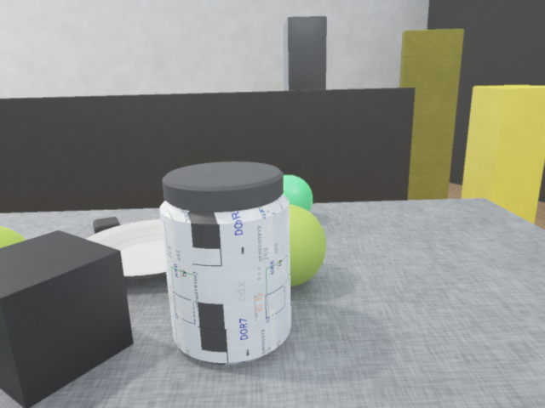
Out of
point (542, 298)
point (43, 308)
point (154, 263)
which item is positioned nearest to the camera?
point (43, 308)

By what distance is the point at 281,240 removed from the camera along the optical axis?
25.6 cm

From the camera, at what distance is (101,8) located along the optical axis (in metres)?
2.426

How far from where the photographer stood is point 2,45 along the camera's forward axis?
7.256 feet

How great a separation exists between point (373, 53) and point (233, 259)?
3.771 metres

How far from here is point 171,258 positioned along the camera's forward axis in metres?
0.253

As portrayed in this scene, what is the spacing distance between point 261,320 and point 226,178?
0.088m

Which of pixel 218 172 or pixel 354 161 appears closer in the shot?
pixel 218 172

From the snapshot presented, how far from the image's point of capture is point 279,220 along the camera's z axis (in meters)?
0.251

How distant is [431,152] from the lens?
7.832 feet

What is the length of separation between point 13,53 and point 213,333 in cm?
255.9

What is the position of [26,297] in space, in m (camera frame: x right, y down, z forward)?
(-0.130, 0.049, 0.223)

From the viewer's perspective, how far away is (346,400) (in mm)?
233

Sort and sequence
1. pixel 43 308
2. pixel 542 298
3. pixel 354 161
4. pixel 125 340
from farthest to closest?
pixel 354 161
pixel 542 298
pixel 125 340
pixel 43 308

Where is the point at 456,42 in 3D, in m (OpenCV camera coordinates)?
(0.967, -0.855, 2.221)

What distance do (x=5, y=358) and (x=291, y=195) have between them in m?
0.320

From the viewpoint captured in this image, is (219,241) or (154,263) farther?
(154,263)

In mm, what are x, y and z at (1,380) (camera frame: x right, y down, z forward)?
(-156, 102, 243)

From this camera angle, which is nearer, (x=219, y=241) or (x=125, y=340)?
(x=219, y=241)

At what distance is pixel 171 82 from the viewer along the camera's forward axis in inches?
107.97

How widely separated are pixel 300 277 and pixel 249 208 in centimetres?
11.9

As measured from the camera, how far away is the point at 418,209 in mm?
559

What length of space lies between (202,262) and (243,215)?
0.117 feet
